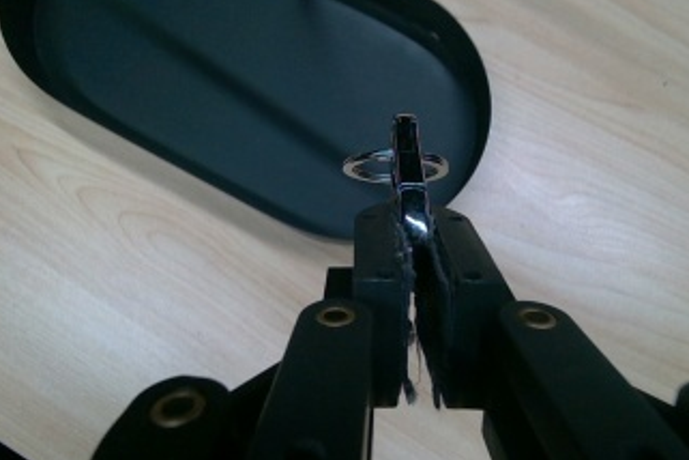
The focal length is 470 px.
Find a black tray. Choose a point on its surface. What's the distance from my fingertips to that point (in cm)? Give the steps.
Where the fingertips would meet: at (407, 254), depth: about 11.2 cm
Black tray: at (250, 69), depth: about 28.6 cm
Forward = object depth - fingertip depth = 28.6 - 11.2 = 17.4 cm
Right of the fingertips: about -8.3 cm
Down from the fingertips: about -10.3 cm
Distance = sqrt(forward^2 + right^2 + down^2) = sqrt(17.4^2 + (-8.3)^2 + (-10.3)^2) = 21.9 cm
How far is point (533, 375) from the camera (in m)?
0.061
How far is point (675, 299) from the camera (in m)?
0.273
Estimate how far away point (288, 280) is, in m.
0.272
